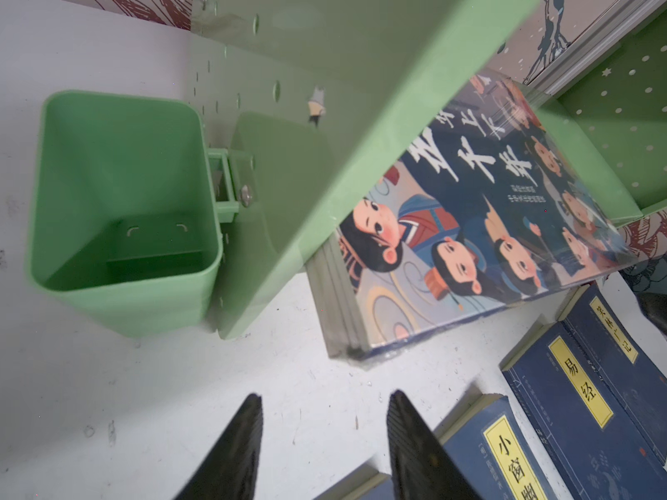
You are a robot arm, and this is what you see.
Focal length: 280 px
Q: In the actual world, the spot at [127, 469] is how far from the small green plastic cup @ [121, 194]?
[a] 451 millimetres
[b] 259 millimetres
[c] 785 millimetres
[d] 149 millimetres
A: d
Q: I'd like the distance from the camera to the spot at [426, 283].
[a] 257 millimetres
[b] 414 millimetres
[c] 160 millimetres
[d] 99 millimetres
A: d
Q: Of the two, the small green plastic cup @ [121, 194] and the spot at [618, 367], which one is farther back?
[a] the spot at [618, 367]
[b] the small green plastic cup @ [121, 194]
A: a
Q: So how far away from us is the spot at [327, 28] in this picture?
[a] 60 millimetres
[b] 37 millimetres
A: a
Q: Estimate depth: the spot at [367, 406].
[a] 230 millimetres
[b] 138 millimetres
[c] 83 millimetres
[d] 381 millimetres
A: a
Q: Which one is less deep in the scene, the spot at [127, 469] or the spot at [341, 236]?
[a] the spot at [127, 469]
[b] the spot at [341, 236]
A: b
Q: Please compute the straight-line distance between the spot at [618, 367] and the spot at [339, 285].
[a] 965 millimetres
[b] 285 millimetres
[c] 1775 millimetres
[d] 524 millimetres
A: d
